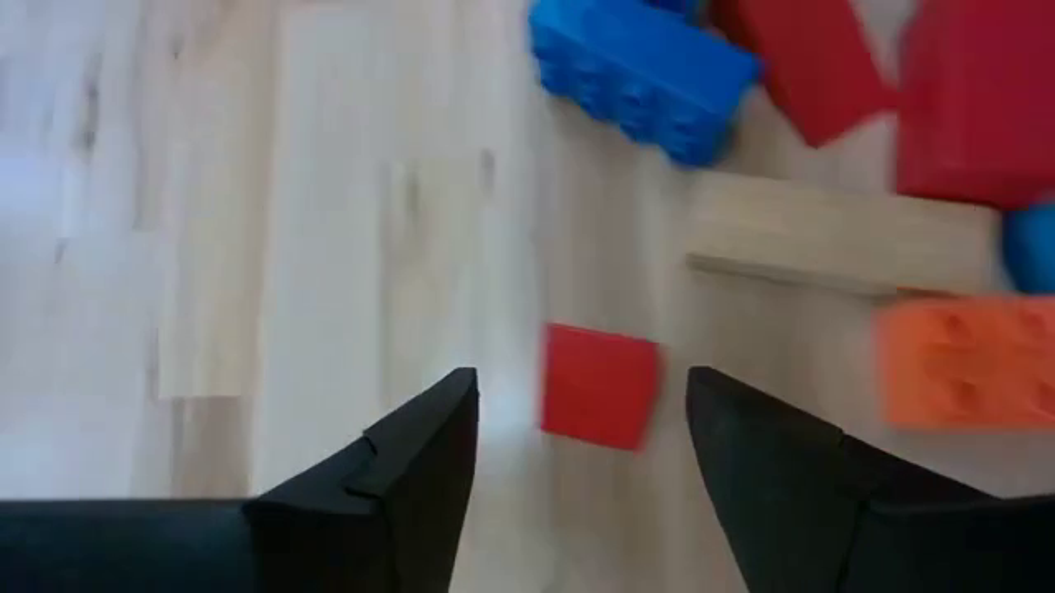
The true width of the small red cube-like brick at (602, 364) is 31 mm.
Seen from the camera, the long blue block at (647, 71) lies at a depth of 144 mm.
